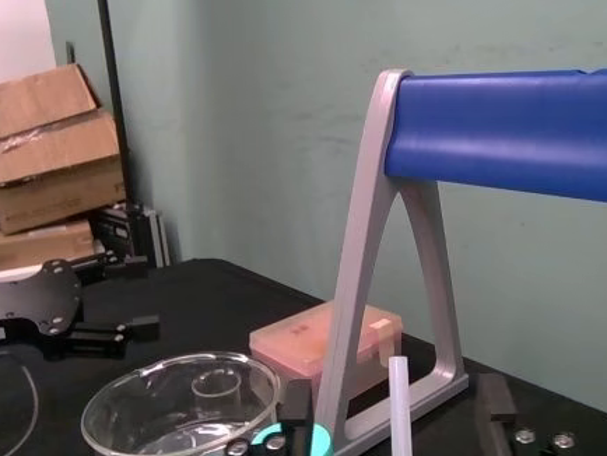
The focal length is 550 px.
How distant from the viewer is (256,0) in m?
1.167

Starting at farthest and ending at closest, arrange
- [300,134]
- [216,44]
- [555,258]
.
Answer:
[216,44] → [300,134] → [555,258]

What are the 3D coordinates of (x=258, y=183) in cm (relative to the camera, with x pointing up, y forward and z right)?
(10.5, 132.3, -10.5)

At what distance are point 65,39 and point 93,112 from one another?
2.591 feet

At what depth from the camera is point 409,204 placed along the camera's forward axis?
0.416m

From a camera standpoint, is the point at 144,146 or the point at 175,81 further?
the point at 144,146

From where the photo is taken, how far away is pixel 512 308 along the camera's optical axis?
0.789 m

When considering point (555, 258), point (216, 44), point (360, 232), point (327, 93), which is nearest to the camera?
point (360, 232)

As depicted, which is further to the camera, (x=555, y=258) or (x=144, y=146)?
(x=144, y=146)

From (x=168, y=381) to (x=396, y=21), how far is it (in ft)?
2.340

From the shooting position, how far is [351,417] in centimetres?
42.3

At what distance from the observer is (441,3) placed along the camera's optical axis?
0.779m

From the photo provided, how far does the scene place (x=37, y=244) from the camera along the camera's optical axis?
5.713 feet

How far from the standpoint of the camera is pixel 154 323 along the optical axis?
1.368 ft

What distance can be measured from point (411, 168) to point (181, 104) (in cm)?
133.4

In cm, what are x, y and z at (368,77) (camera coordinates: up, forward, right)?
(26.1, 94.0, 11.3)

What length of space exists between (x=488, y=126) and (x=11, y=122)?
1738 mm

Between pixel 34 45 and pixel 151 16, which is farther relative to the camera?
pixel 34 45

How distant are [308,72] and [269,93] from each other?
154 mm

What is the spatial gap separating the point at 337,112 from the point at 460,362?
25.49 inches

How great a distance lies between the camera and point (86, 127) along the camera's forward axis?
181.5cm

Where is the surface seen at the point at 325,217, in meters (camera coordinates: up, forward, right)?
(0.022, 1.130, 0.046)

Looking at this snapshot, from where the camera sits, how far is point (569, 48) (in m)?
0.634
